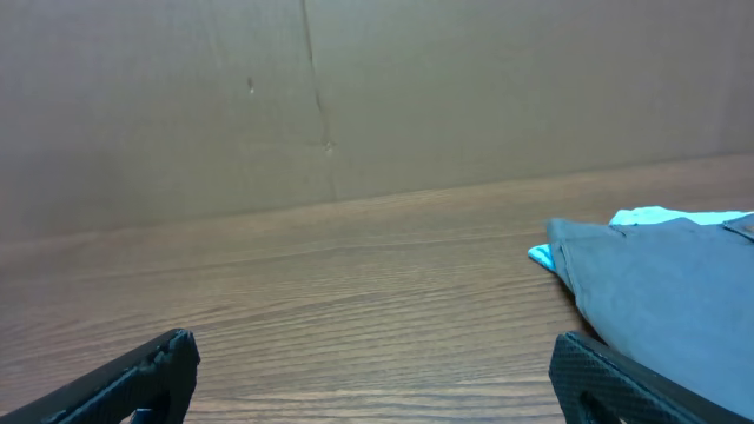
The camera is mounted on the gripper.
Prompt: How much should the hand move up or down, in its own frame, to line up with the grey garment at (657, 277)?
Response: 10.8 cm down

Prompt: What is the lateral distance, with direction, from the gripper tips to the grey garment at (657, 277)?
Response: 23.2 cm right

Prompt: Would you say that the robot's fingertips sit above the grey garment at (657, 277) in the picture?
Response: no

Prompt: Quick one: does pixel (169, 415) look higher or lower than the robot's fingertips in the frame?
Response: lower

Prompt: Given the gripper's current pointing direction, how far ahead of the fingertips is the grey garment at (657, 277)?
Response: 19.0 cm

